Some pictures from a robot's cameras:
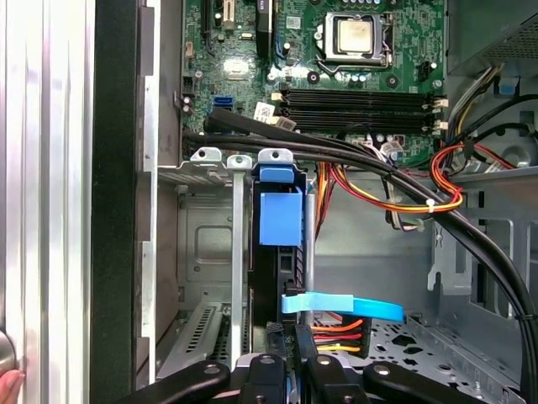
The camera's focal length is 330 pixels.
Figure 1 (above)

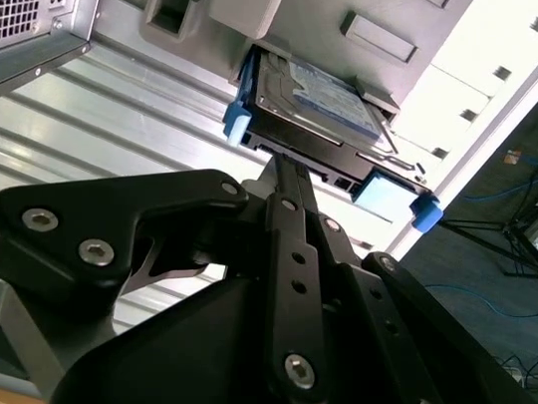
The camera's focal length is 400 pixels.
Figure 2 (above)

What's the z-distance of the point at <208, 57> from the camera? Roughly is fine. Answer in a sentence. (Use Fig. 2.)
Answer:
The camera sees the point at <208, 57> at a depth of 12 inches.
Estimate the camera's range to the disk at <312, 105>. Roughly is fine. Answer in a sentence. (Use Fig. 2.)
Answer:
From the look of it, the disk at <312, 105> is 8 inches from the camera.
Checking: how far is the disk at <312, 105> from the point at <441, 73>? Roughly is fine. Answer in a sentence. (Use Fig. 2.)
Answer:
The disk at <312, 105> and the point at <441, 73> sit about 7 inches from each other.
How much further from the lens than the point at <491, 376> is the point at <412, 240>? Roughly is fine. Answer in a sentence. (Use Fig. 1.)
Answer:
Relative to the point at <491, 376>, the point at <412, 240> is further back by 5 inches.
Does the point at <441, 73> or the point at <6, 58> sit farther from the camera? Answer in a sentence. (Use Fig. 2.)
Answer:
For the point at <441, 73> versus the point at <6, 58>, the deeper object is the point at <441, 73>.
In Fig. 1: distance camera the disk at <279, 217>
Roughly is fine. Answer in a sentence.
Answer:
The camera sees the disk at <279, 217> at a depth of 7 inches.
